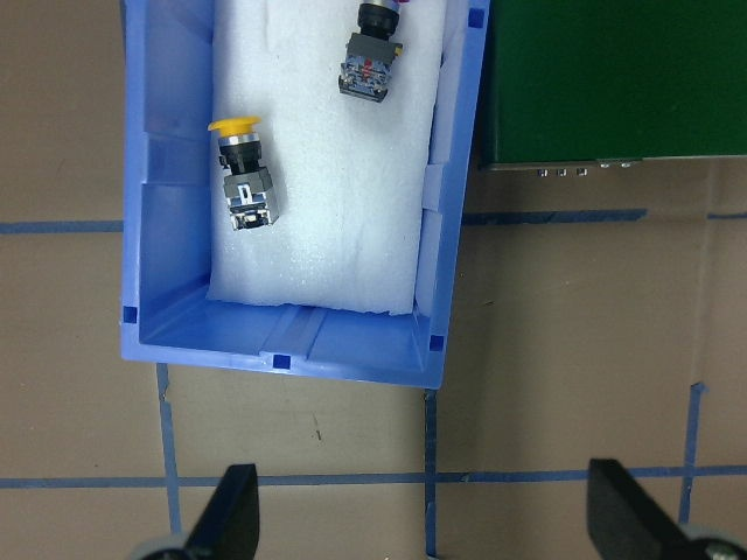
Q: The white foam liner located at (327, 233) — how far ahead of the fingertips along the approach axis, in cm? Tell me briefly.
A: About 27.7 centimetres.
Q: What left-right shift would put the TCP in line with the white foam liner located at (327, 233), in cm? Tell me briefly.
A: 5.4 centimetres to the left, roughly.
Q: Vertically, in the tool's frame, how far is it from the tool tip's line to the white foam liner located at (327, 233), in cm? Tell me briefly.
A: 6.5 centimetres up.
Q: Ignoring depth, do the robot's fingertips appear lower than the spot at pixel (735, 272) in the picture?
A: Yes.
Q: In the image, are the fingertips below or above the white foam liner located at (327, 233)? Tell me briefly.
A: The fingertips appear below the white foam liner located at (327, 233) in the image.
